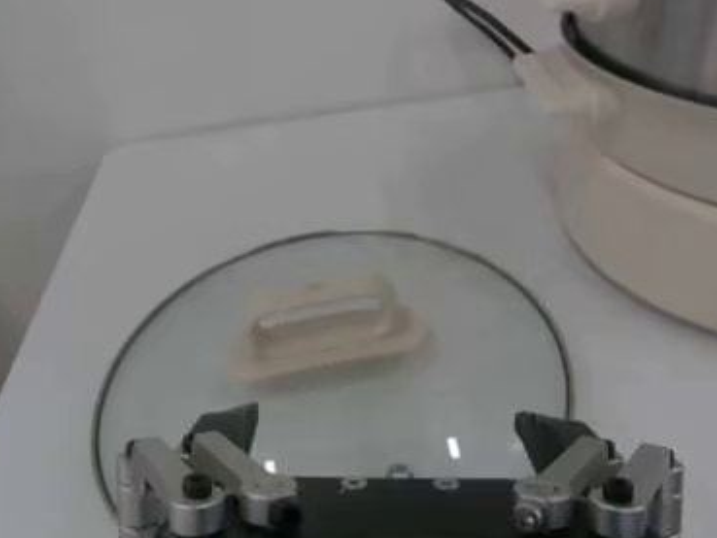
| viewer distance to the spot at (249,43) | 0.613 m |
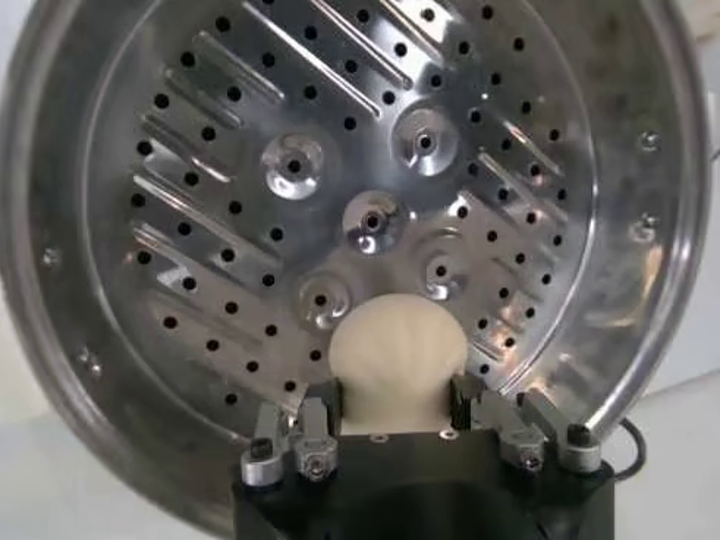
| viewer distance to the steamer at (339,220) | 0.259 m |
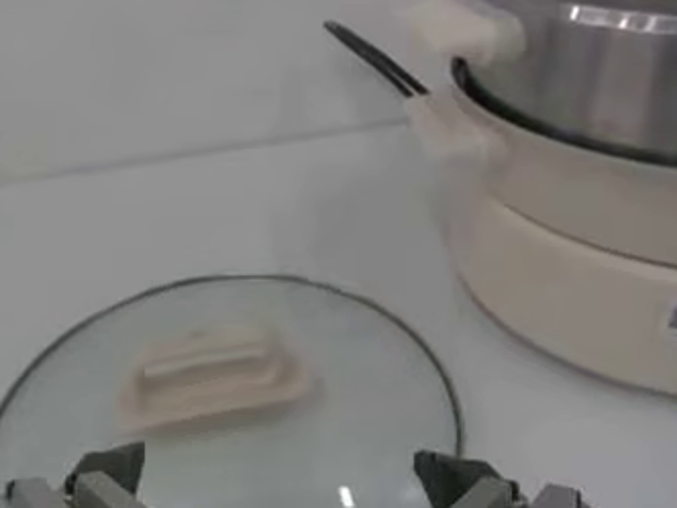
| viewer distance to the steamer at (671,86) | 0.318 m |
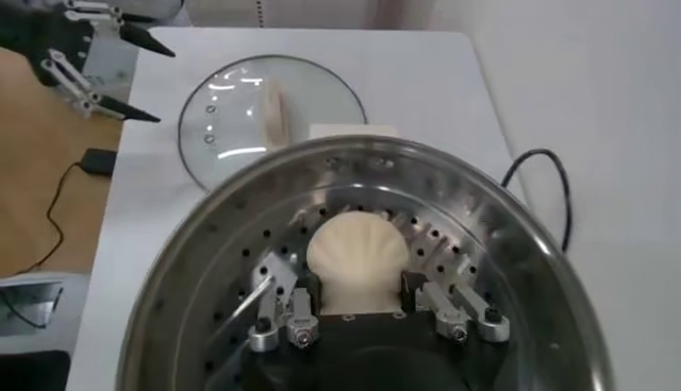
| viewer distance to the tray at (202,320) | 0.270 m |
